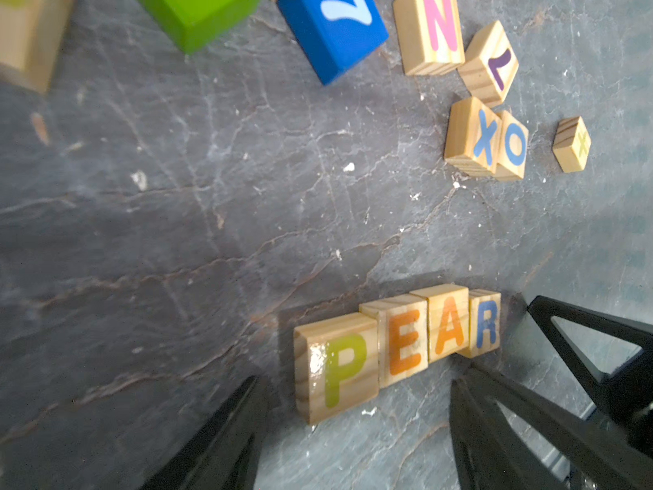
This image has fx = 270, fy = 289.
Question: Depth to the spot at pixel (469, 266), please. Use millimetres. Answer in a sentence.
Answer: Looking through the camera, the spot at pixel (469, 266) is about 157 mm away.

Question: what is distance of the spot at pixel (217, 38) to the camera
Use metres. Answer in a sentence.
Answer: Measured from the camera, the spot at pixel (217, 38) is 0.091 m away.

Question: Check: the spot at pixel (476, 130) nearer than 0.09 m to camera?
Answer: no

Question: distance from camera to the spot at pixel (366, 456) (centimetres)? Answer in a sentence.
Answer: Looking through the camera, the spot at pixel (366, 456) is about 12.7 cm away.

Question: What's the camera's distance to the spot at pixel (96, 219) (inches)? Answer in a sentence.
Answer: The spot at pixel (96, 219) has a depth from the camera of 3.2 in.

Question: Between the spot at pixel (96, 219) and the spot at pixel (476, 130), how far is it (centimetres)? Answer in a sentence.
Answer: The direct distance between the spot at pixel (476, 130) and the spot at pixel (96, 219) works out to 15.6 cm.

